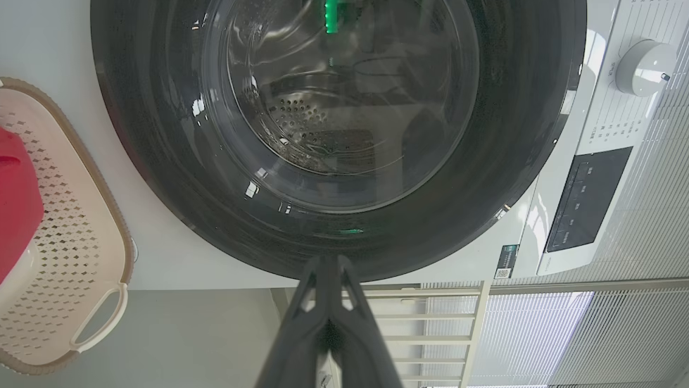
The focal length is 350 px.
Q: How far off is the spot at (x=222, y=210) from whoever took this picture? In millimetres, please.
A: 449
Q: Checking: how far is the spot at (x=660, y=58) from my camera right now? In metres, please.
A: 0.40
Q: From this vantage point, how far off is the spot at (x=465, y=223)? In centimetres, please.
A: 45
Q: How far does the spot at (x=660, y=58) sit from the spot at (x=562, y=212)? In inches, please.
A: 8
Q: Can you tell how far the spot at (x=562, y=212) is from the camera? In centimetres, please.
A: 51
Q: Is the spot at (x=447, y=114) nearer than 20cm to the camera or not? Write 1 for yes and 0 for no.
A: 0
